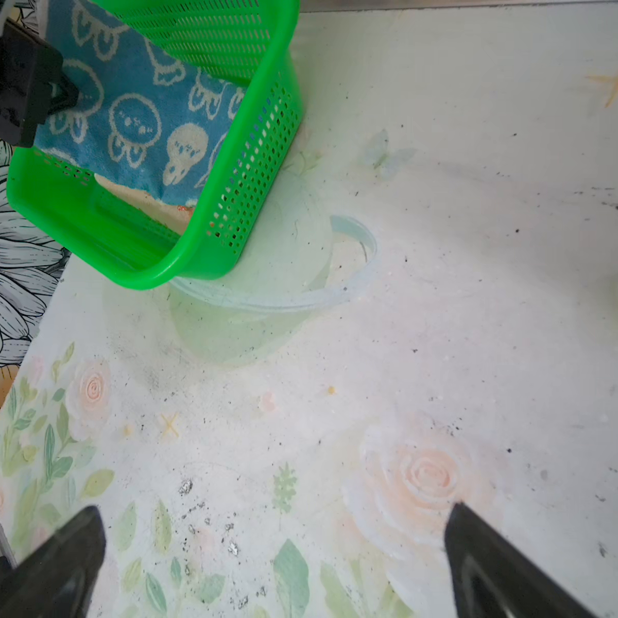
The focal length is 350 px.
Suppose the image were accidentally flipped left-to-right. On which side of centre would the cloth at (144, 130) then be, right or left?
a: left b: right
b
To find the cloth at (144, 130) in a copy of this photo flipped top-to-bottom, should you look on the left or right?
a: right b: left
b
